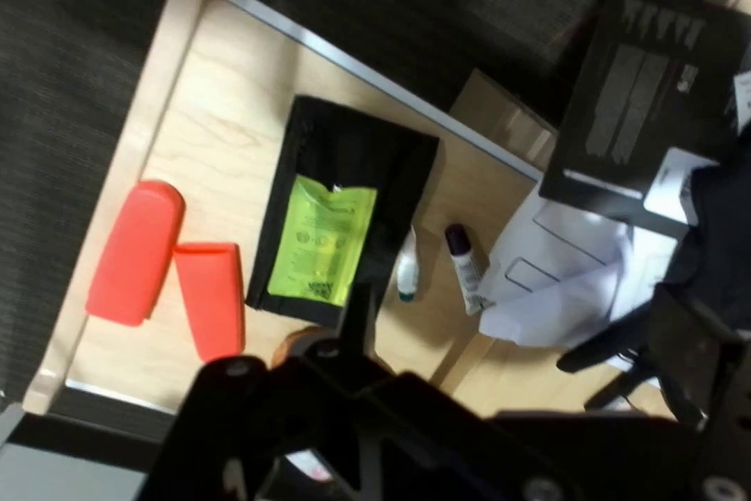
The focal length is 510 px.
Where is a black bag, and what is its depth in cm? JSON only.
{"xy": [368, 147], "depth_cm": 35.1}
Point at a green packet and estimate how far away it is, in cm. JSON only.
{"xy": [322, 241], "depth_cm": 37.2}
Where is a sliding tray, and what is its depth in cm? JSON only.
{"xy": [215, 132], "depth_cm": 34.8}
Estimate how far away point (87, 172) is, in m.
1.054
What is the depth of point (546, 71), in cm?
105.2
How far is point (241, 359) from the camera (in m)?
0.110
